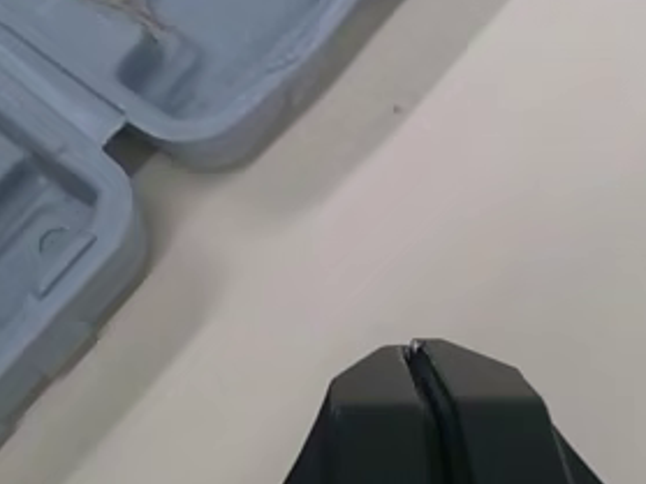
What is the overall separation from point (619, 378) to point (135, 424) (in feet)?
0.315

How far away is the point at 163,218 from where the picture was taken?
0.201 m

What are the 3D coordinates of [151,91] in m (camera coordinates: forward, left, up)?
(0.200, 0.037, 0.033)

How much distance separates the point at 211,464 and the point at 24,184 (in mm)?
73

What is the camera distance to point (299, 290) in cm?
19.0

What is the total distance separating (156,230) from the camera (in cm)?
20.0

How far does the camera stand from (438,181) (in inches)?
7.70

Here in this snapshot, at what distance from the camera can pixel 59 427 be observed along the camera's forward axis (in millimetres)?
183

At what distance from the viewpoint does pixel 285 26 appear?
0.206m

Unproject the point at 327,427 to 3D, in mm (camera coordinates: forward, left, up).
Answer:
(73, 0, -15)

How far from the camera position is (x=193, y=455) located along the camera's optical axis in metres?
0.178

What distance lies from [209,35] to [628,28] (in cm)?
9.4

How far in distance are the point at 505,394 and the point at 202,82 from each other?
0.140m

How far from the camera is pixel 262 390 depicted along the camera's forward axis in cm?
18.2

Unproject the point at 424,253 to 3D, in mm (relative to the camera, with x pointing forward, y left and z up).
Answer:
(190, -21, -2)

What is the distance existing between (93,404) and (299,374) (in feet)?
0.141

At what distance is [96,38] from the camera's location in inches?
7.87

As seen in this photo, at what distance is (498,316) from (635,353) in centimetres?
2.7
